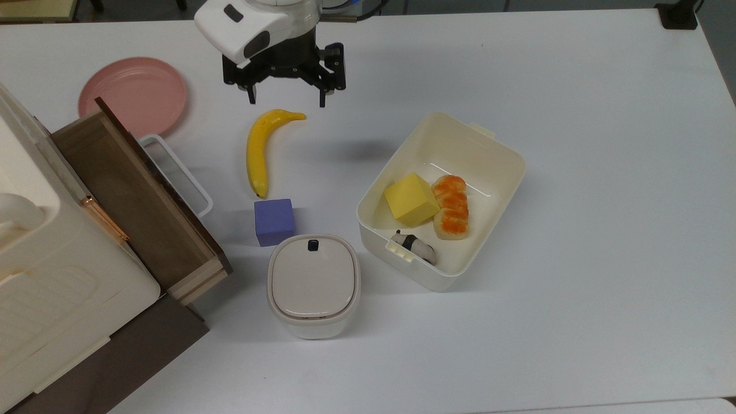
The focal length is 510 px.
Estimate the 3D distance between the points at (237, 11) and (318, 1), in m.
0.08
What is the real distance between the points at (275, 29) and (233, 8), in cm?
4.2
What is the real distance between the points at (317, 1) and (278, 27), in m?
0.05
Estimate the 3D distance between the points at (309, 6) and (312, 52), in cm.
8.7
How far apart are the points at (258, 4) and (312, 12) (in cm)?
5.6
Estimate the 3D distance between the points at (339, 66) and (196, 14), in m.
0.18
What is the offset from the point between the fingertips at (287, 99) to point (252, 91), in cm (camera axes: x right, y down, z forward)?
-4.1, -0.5, -2.4
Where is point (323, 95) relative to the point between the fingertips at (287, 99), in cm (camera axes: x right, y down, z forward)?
5.1, 0.0, -2.6
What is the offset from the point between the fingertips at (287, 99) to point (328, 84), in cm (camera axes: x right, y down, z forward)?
5.9, -1.1, -4.0
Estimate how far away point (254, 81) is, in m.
0.63
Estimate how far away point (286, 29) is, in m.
0.50
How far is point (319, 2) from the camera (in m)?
0.52
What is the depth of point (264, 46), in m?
0.51
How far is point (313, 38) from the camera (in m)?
0.57
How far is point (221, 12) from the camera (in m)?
0.49
